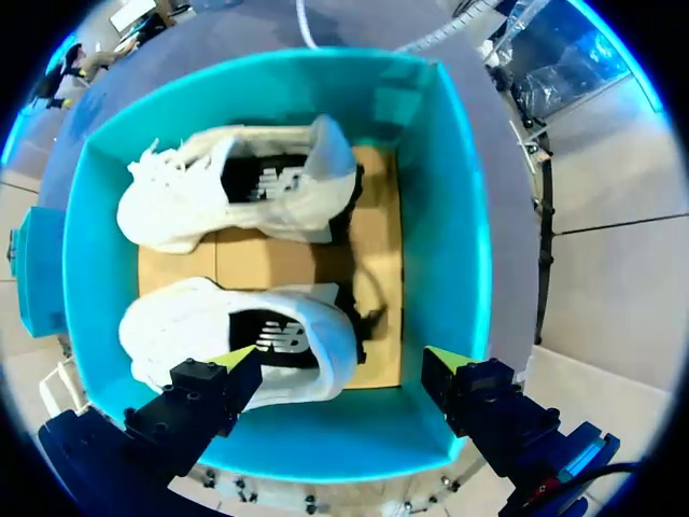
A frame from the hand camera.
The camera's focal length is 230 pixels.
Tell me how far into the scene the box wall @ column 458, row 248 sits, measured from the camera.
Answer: The camera is 13.1 cm from the box wall @ column 458, row 248.
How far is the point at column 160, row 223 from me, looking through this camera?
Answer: About 15.4 cm from the camera.
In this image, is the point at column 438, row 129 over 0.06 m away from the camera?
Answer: Yes
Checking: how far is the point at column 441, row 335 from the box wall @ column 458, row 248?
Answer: Best guess: 6.6 cm.
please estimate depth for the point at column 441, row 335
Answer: Around 15.2 cm.
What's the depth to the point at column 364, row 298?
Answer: That's 24.0 cm.
